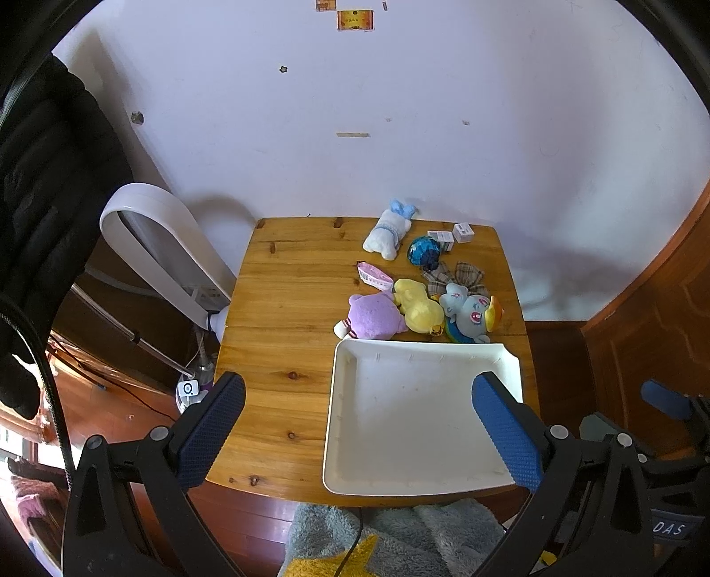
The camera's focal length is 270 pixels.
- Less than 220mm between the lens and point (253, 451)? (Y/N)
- N.
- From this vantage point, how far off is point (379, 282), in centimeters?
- ~51cm.
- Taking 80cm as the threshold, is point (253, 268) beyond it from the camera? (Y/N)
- N.
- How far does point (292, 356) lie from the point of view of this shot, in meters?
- ~0.46m.
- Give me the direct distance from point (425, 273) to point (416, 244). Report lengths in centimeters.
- ~6cm.
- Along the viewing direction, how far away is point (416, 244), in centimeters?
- ~54cm.
